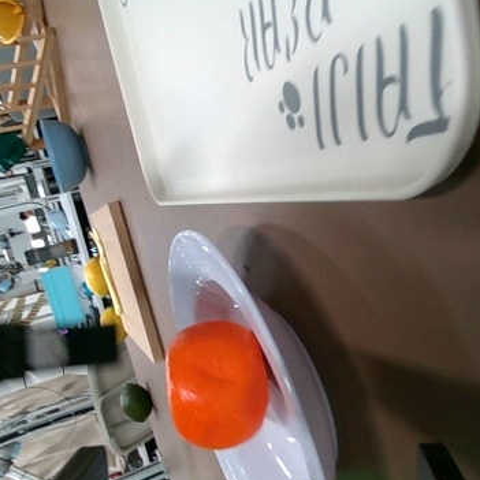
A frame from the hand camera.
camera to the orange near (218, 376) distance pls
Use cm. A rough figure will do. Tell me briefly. The distance between the lens and the orange near (218, 376) is 27 centimetres.
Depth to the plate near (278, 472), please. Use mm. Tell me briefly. Measured from the camera, the plate near (278, 472) is 341 millimetres away.
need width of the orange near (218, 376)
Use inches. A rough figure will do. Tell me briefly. To fit around the orange near (218, 376), the fingers should spread 2 inches.
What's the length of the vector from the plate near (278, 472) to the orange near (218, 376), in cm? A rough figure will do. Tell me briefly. The plate near (278, 472) and the orange near (218, 376) are 11 centimetres apart.
